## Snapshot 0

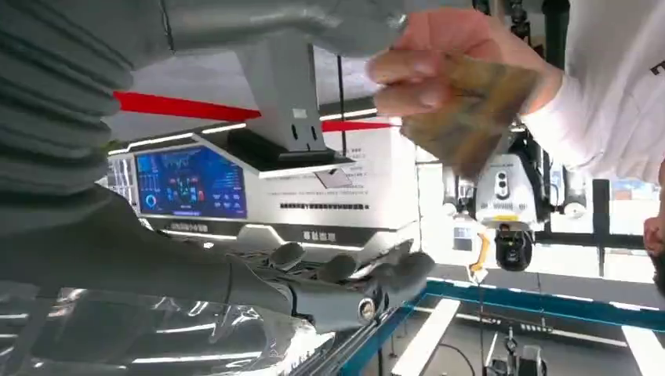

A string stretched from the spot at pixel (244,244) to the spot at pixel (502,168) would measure 560.9 centimetres.
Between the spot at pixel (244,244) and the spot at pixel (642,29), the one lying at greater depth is the spot at pixel (244,244).
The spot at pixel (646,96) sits 57.0 centimetres from the camera.
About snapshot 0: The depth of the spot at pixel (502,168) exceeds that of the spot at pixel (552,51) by 72.9 centimetres.
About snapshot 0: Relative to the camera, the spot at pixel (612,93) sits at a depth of 59.0 centimetres.
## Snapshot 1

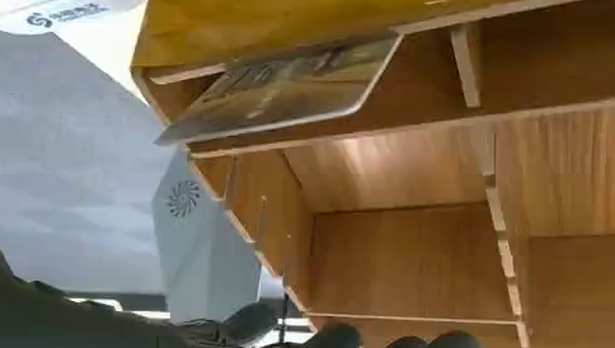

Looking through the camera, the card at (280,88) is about 14.0 centimetres away.
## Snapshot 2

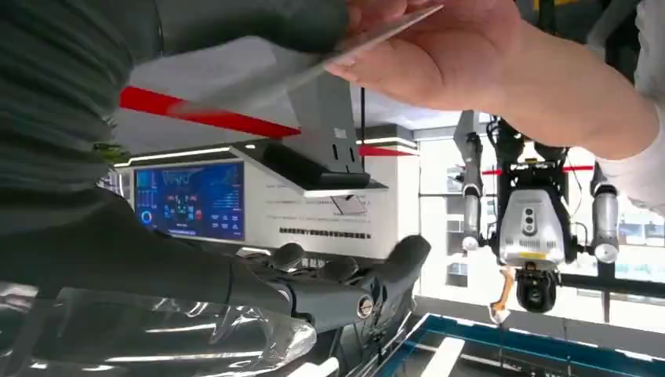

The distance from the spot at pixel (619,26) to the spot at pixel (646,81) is 15.0 centimetres.
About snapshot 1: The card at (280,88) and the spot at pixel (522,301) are 13.8 centimetres apart.
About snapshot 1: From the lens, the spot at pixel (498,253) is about 23.1 centimetres away.
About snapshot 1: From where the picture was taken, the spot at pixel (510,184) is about 19.8 centimetres away.
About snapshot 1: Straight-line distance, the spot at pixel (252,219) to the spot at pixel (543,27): 12.9 centimetres.
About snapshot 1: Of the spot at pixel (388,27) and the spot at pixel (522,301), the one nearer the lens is the spot at pixel (388,27).
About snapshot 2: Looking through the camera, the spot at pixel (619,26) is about 76.9 centimetres away.
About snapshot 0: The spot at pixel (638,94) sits 57.6 centimetres from the camera.
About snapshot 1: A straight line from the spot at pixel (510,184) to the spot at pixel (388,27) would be 8.7 centimetres long.
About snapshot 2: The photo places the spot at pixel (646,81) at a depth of 72.4 centimetres.
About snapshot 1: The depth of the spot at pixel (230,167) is 21.9 centimetres.
